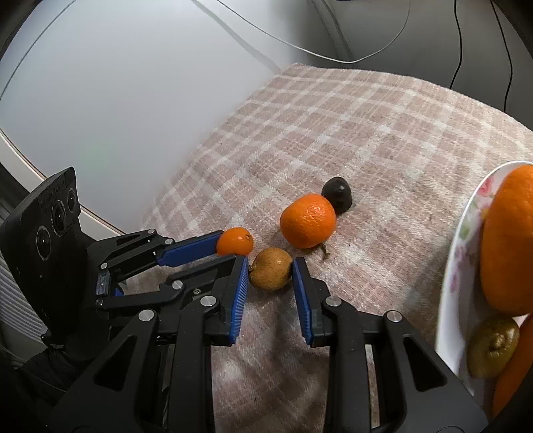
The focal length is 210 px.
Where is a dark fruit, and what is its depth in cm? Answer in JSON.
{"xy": [337, 194], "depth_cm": 13.5}
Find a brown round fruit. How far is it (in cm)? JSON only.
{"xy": [270, 273], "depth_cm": 11.9}
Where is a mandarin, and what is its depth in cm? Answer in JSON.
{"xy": [307, 220], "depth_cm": 12.1}
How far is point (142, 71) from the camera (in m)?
0.210
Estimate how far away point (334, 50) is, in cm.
36.7
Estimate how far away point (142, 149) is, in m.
0.276
